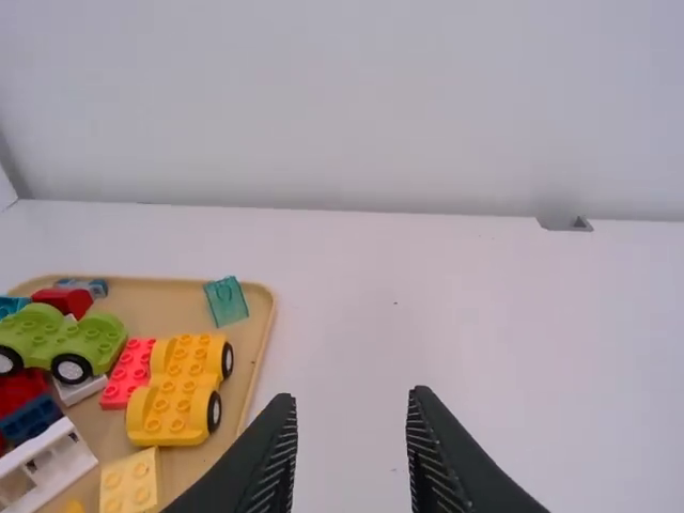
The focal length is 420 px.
The straight-line distance between the point at [640, 286] and the tan tray located at [159, 305] is 50cm.
From where the picture was taken, the tan tray located at [159, 305] is about 41cm away.
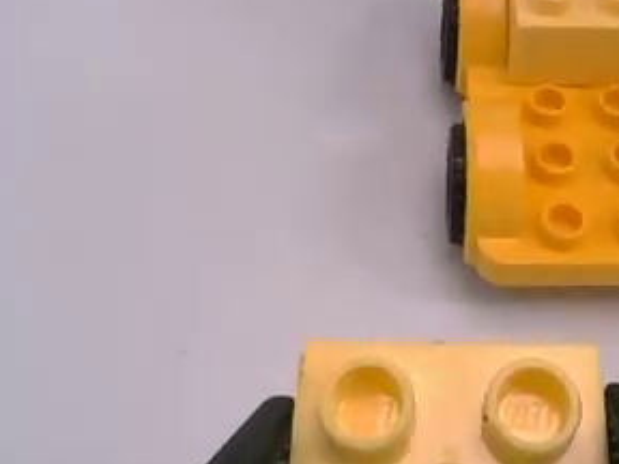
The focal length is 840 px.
The straight-line distance between the point at [102, 364] and the point at [351, 256] is 6cm.
From where the picture was taken, the light yellow block located at [583, 20] is about 17cm away.
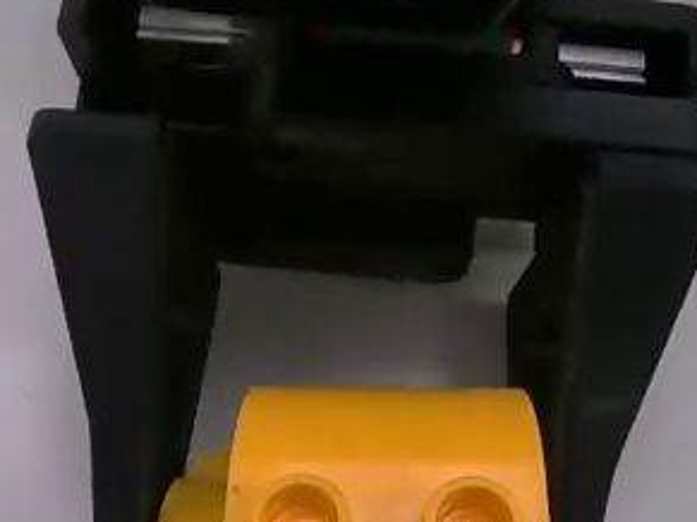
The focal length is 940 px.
The straight-line distance between the point at [341, 271] and the point at [470, 458] is 10cm.
From where the picture was taken, the point at [216, 357] is about 19cm away.
